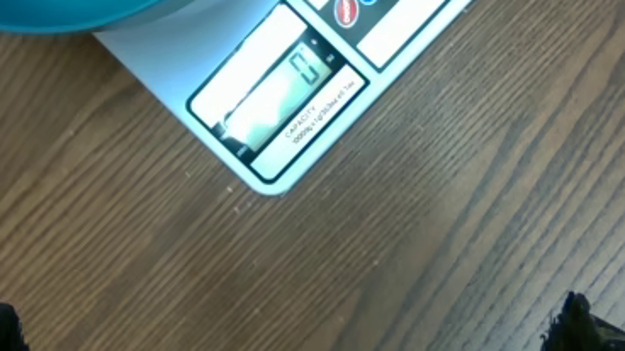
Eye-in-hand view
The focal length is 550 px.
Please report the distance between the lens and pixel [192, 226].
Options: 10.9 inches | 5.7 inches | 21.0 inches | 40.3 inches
10.9 inches
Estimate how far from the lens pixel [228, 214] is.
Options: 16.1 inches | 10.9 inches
10.9 inches
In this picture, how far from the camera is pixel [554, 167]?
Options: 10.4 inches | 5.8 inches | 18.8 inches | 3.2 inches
10.4 inches
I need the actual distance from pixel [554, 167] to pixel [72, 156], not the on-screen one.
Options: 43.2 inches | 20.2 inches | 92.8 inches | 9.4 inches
9.4 inches
